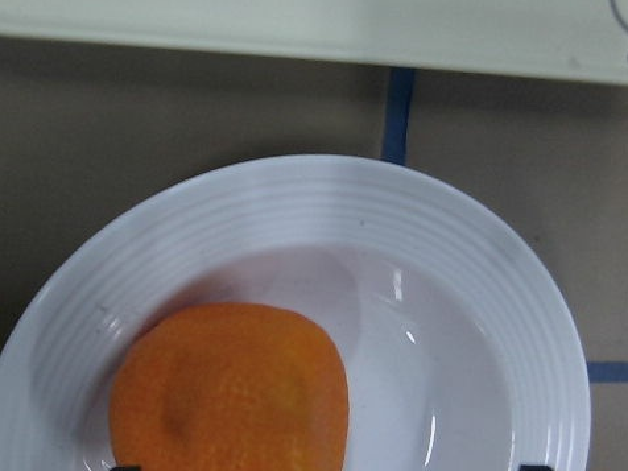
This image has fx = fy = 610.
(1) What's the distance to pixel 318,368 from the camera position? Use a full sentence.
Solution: The distance between the lens and pixel 318,368 is 20.6 cm.
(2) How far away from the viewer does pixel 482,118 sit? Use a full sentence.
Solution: Along the camera's viewing axis, pixel 482,118 is 26.9 cm out.
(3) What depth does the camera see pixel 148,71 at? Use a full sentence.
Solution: Measured from the camera, pixel 148,71 is 23.1 cm away.
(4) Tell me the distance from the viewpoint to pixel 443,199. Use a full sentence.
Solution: As far as I can tell, pixel 443,199 is 23.3 cm from the camera.
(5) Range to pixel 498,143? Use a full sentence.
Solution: The camera sees pixel 498,143 at a depth of 27.2 cm.
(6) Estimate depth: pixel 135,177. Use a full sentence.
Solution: From the lens, pixel 135,177 is about 23.6 cm away.
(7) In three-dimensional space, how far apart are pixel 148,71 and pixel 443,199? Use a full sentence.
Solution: Going straight from pixel 148,71 to pixel 443,199 covers 12.2 cm.
